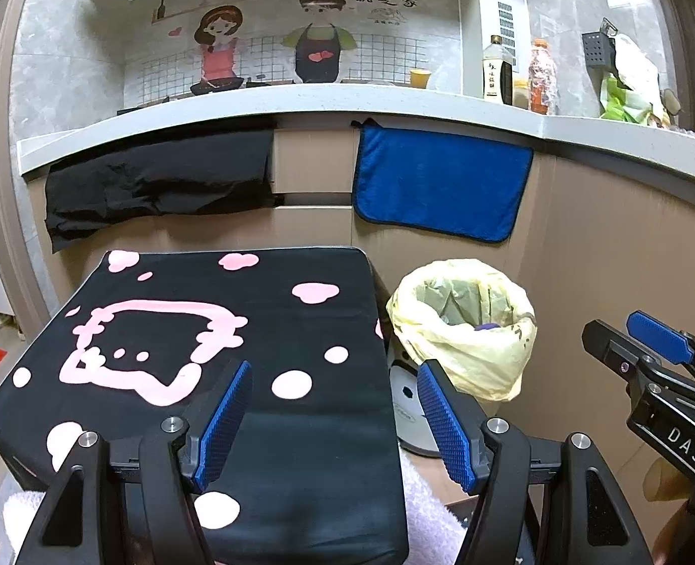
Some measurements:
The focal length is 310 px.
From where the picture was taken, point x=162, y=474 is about 5.2 cm away.
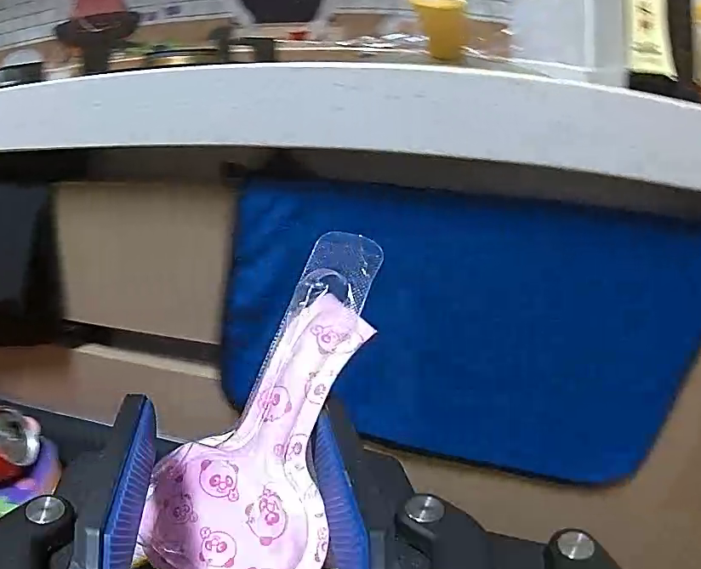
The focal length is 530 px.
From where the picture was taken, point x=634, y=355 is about 34.9 cm away.
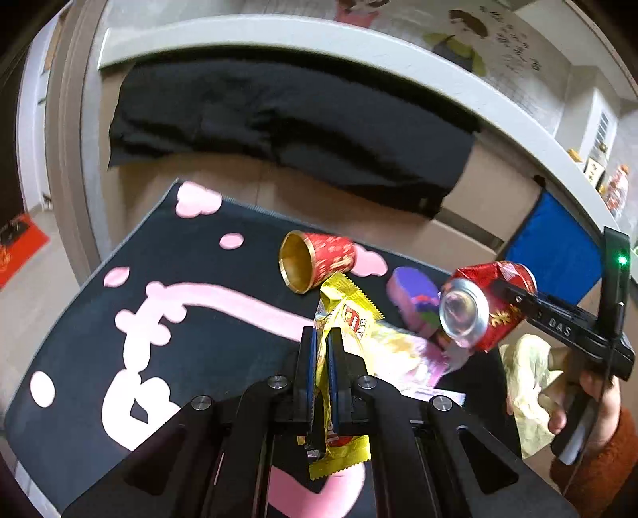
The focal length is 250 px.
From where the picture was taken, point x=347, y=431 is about 6.4 cm away.
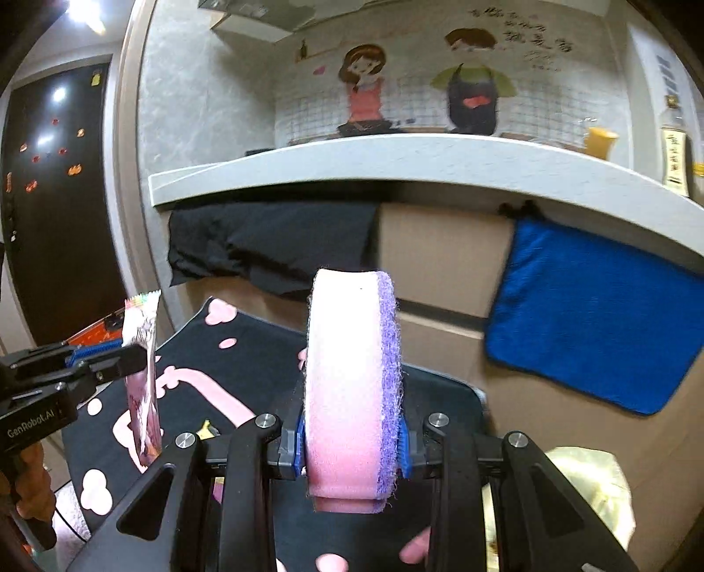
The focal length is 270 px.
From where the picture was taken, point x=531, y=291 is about 25.6 cm away.
